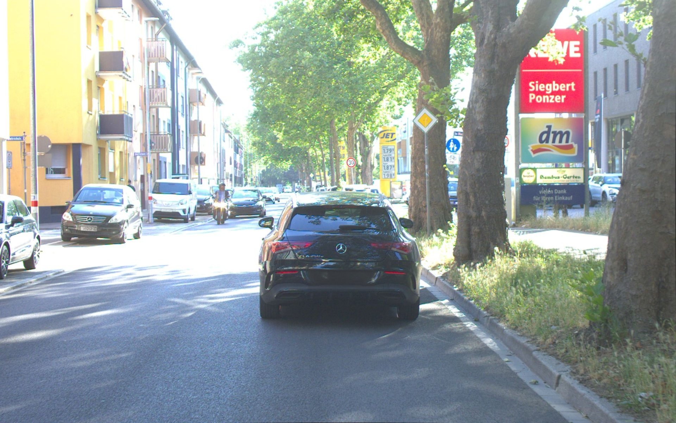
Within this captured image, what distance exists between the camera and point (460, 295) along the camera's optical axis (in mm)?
16303

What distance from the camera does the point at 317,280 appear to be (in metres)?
12.3

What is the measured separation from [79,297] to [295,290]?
5691 mm

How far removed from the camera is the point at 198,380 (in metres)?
9.41

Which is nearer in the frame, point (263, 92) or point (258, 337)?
point (258, 337)

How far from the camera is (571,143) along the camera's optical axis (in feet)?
122

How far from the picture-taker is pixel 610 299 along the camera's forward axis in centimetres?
966

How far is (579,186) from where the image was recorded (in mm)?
37161

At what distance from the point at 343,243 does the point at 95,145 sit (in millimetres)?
41693

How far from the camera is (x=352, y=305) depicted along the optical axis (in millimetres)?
12744

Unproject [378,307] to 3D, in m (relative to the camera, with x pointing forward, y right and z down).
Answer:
(12.78, 0.45, 1.05)

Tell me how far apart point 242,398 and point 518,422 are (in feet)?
6.55

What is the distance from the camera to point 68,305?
15.8 meters

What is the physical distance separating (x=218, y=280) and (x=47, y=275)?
391cm

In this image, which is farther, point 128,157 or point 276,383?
point 128,157

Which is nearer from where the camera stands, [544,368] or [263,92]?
[544,368]

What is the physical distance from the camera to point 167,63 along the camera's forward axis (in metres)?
78.9

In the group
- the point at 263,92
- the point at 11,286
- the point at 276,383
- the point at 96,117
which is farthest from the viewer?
the point at 263,92

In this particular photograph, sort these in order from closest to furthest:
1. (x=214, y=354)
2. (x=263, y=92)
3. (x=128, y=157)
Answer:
(x=214, y=354) → (x=128, y=157) → (x=263, y=92)

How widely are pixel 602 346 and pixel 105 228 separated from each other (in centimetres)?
2471

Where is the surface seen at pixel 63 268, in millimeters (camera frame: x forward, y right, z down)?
(23119, -5220, 1159)

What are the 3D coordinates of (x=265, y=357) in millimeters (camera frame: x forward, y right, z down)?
(10722, -628, 1324)

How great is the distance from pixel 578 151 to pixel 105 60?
24627mm
